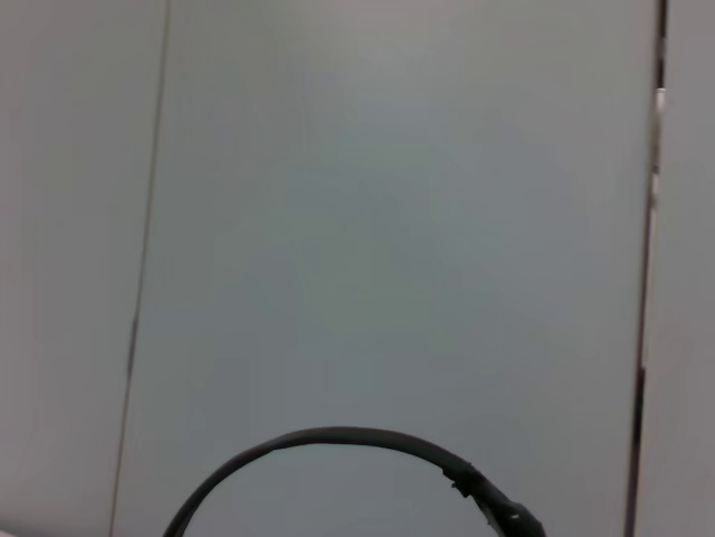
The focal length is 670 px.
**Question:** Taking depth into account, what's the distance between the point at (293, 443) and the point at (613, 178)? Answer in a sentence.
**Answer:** From the point at (293, 443) to the point at (613, 178) it is 28 cm.

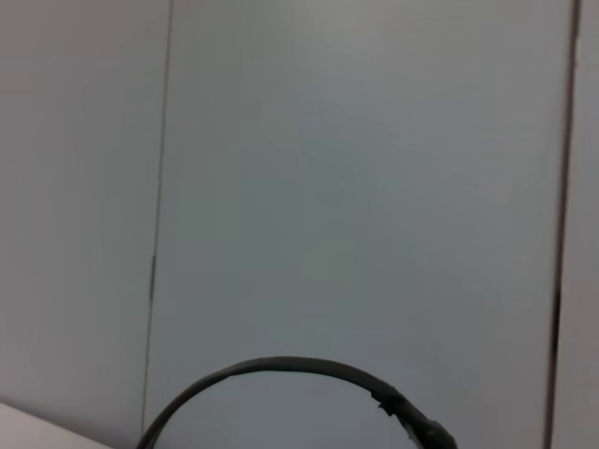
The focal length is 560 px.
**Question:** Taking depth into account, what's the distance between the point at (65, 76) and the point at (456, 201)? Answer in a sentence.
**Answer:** From the point at (65, 76) to the point at (456, 201) it is 49 cm.

